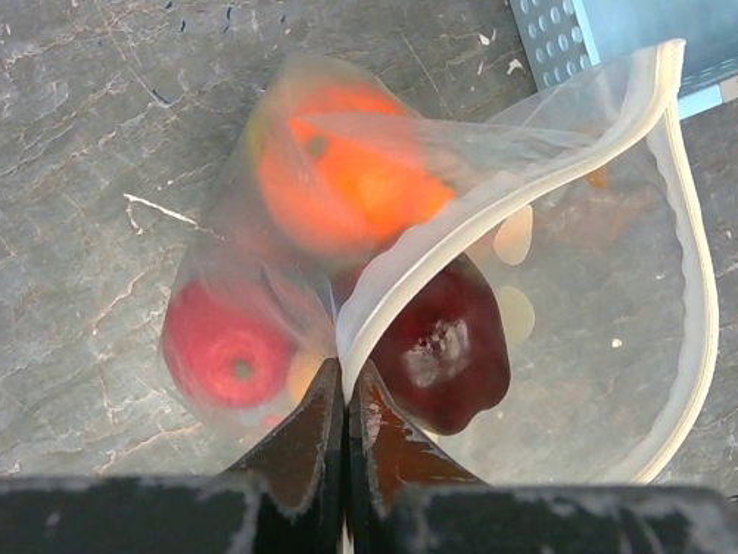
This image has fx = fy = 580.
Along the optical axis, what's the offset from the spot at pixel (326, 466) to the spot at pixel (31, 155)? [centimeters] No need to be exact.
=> 25 cm.
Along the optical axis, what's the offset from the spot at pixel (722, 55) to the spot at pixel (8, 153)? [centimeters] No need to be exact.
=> -6 cm.
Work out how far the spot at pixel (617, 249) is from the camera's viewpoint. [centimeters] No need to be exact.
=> Its depth is about 39 cm.
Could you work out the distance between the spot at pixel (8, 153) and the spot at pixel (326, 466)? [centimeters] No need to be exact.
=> Close to 33 cm.
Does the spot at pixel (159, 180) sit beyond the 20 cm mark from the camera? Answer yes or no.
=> yes
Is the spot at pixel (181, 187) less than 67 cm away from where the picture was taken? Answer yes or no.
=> yes
